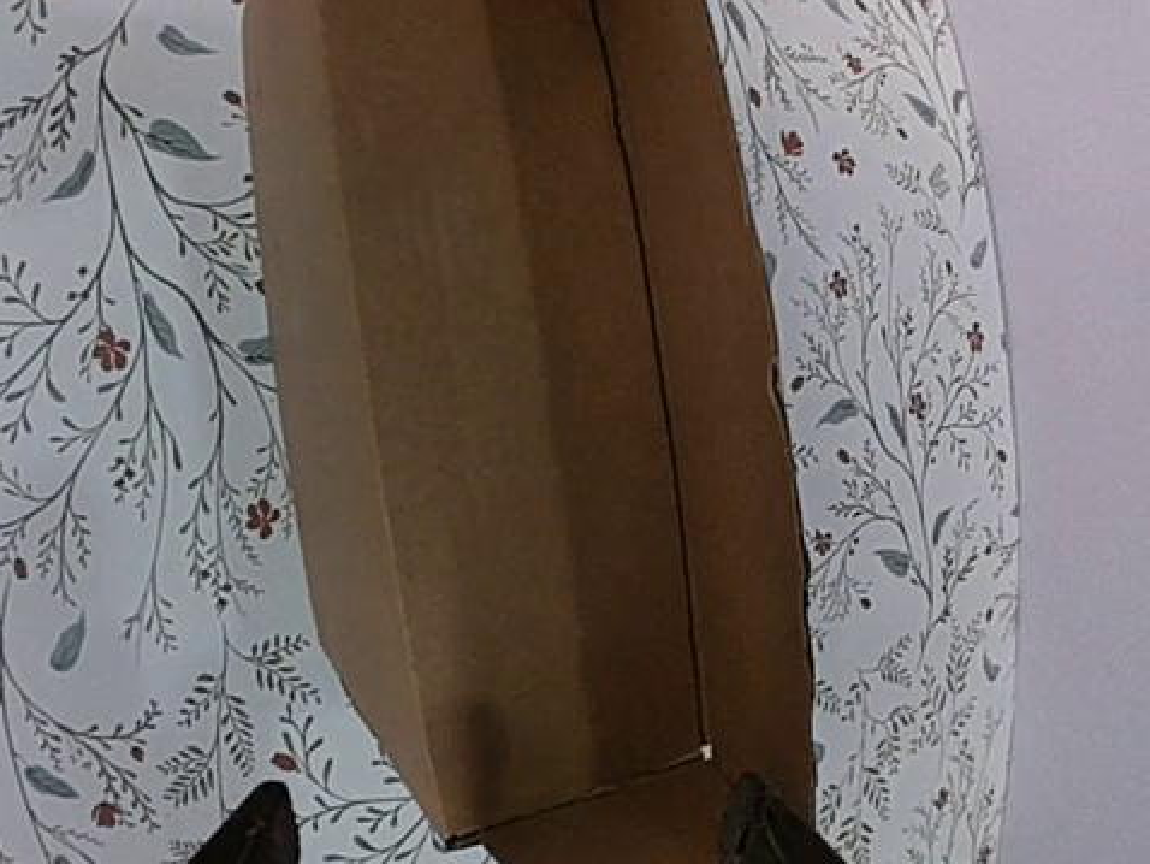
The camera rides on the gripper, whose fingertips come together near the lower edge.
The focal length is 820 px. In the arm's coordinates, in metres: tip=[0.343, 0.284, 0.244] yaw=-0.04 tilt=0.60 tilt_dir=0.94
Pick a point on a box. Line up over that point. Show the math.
Box: pixel (520, 294)
Going straight down, the gripper lands at: (398, 697)
Error right in the image ≈ 0.023 m
Error up in the image ≈ 0.075 m
Image right, in the arm's axes = (cos(yaw), sin(yaw)) = (cos(-0.04), sin(-0.04)) = (0.999, -0.040)
Image up, in the arm's axes = (-sin(yaw), cos(yaw)) = (0.040, 0.999)
Move = error right × image right + error up × image up = 0.023 × (0.999, -0.040) + 0.075 × (0.040, 0.999) = (0.026, 0.074) m
New position = tip + move = (0.343, 0.284) + (0.026, 0.074) = (0.369, 0.358) m
Length of the move = √(0.026² + 0.074²) = 0.078 m
Lined up already (within 0.02 m)? 0.078 ≥ 0.02, so no
